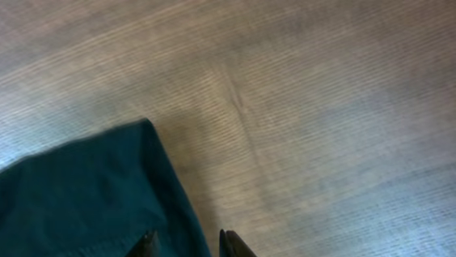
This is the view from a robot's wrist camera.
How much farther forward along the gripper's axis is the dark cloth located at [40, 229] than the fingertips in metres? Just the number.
0.058
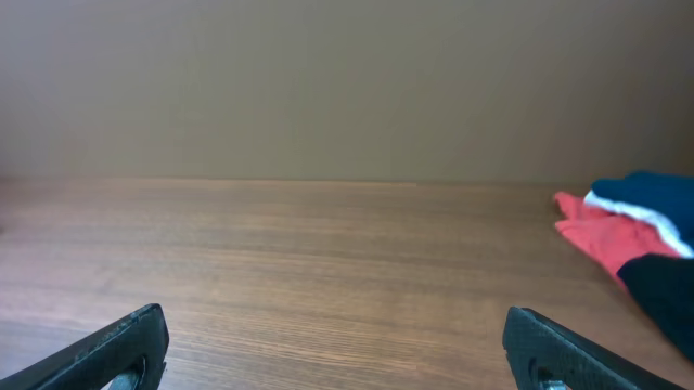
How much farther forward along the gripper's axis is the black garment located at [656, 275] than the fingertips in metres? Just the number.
0.188
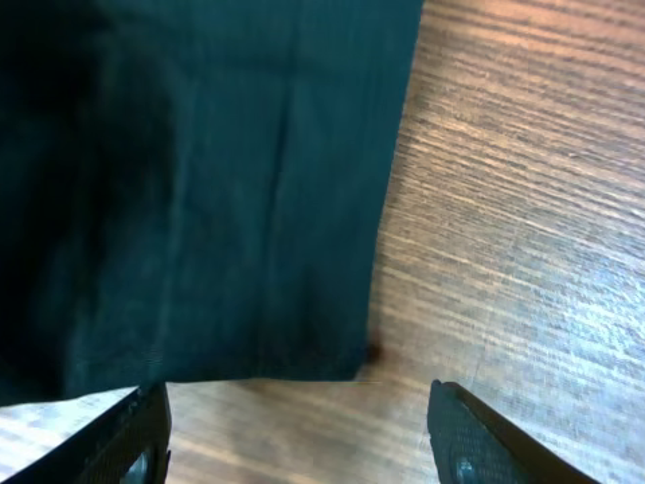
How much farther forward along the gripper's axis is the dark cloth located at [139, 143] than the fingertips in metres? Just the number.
0.039
